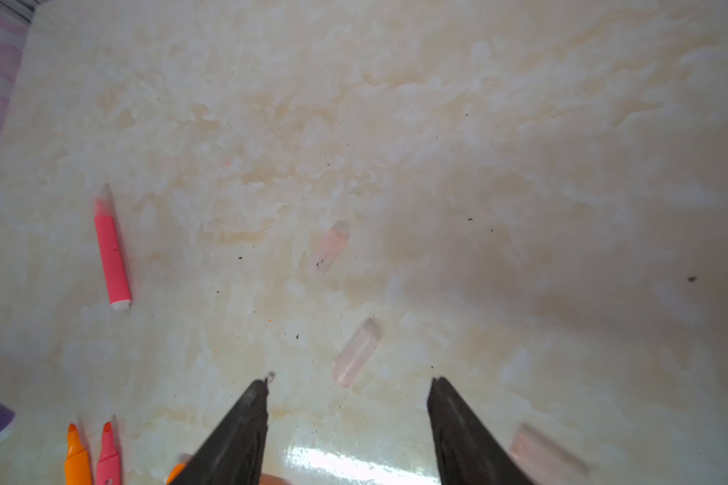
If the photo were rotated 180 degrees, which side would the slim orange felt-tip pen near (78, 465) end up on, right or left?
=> right
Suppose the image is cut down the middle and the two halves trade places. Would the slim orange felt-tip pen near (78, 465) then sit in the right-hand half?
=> yes
